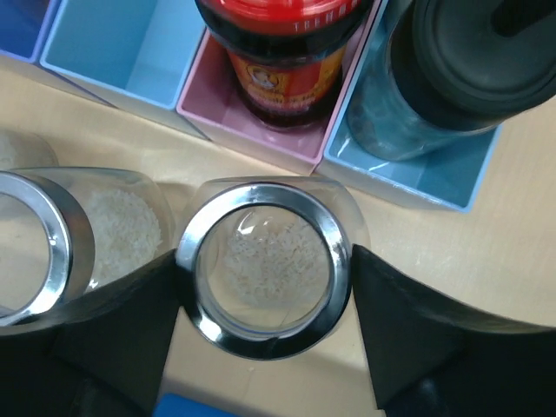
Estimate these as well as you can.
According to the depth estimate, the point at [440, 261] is 22.9 centimeters from the camera.
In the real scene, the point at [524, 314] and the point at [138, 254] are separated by 24.6 centimeters, point to point.
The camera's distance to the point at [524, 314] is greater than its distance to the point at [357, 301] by 9.3 centimeters.
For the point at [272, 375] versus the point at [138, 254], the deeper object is the point at [272, 375].
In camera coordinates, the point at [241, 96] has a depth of 20.2 centimeters.
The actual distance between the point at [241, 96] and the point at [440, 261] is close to 16.7 centimeters.
